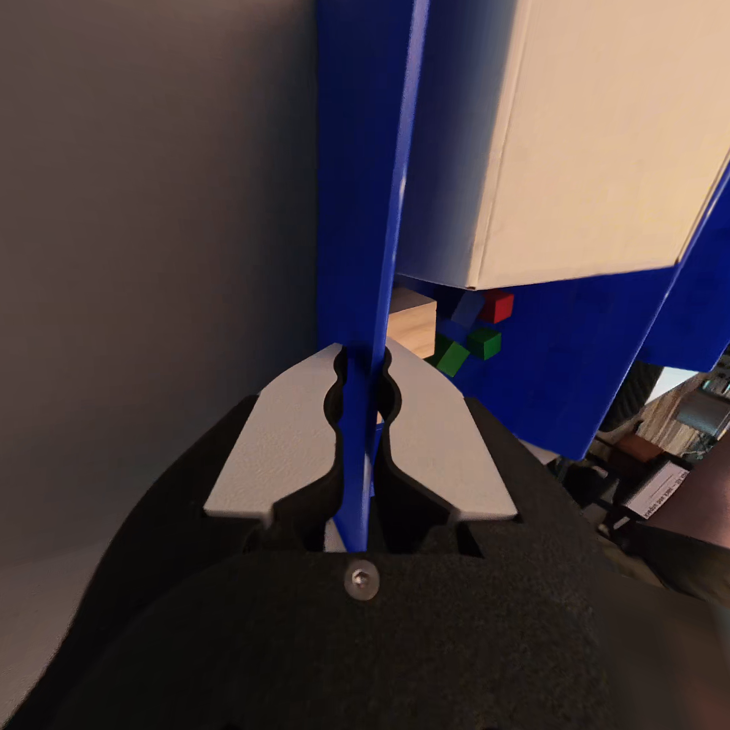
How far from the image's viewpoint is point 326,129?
132mm

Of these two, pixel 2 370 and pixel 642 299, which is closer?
pixel 2 370

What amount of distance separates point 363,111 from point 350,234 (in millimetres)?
38

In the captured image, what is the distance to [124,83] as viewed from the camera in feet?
0.394

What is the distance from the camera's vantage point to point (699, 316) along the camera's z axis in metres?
0.301

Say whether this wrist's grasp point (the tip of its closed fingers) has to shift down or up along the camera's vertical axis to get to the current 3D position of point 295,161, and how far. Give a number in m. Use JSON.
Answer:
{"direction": "up", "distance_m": 0.096}

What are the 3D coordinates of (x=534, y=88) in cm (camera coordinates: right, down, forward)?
(5.3, -8.7, 9.6)

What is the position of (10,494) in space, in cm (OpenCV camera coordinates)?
(-18.8, 6.9, 16.2)

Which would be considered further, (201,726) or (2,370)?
(2,370)

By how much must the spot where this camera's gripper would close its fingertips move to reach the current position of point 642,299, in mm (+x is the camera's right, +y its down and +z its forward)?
(185, -35, 58)

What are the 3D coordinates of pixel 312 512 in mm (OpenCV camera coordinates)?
(-12, 34, 70)

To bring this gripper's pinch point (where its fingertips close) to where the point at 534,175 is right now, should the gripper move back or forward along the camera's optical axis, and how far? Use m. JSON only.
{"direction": "back", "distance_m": 0.033}

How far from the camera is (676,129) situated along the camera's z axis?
128 mm

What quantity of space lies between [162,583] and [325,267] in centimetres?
13.7

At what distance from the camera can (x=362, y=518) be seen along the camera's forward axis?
15.7 cm

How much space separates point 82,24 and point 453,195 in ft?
0.480

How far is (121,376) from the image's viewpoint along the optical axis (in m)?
0.163

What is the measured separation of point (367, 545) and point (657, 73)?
0.385 metres

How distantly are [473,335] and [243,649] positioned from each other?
0.252m

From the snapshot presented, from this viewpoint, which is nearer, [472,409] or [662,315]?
[472,409]

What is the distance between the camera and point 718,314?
288mm

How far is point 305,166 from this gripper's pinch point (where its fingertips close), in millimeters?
102

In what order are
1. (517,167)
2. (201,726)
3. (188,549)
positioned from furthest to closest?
1. (517,167)
2. (188,549)
3. (201,726)

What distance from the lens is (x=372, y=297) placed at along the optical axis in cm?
10.8

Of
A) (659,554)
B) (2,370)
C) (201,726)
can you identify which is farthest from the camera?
(659,554)

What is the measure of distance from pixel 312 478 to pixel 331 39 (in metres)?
0.157

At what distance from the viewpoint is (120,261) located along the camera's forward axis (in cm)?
14.2
